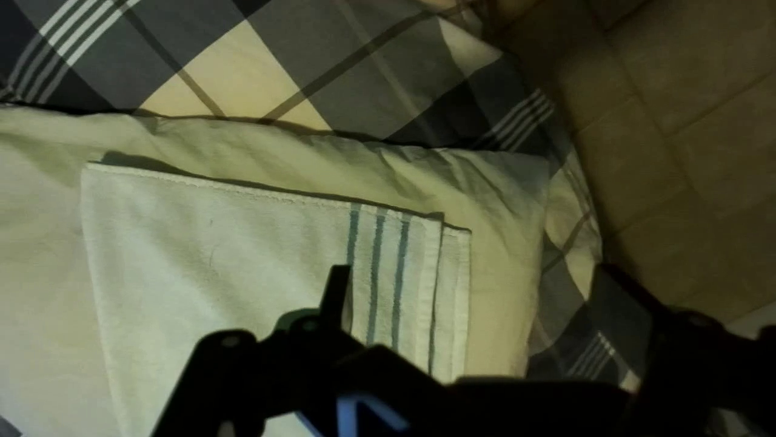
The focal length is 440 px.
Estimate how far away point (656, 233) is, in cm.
113.3
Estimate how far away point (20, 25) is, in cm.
39.8
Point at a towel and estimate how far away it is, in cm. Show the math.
Pixel: (214, 254)
Endpoints: (95, 303), (469, 242)
Size in the image = sqrt((469 - 95)^2 + (303 - 242)^2) = 379 px
Real size ≈ 37.6 cm
Depth = focal length * real size / size in the image = 440 * 37.6 / 379 = 43.7 cm
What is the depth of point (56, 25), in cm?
39.3
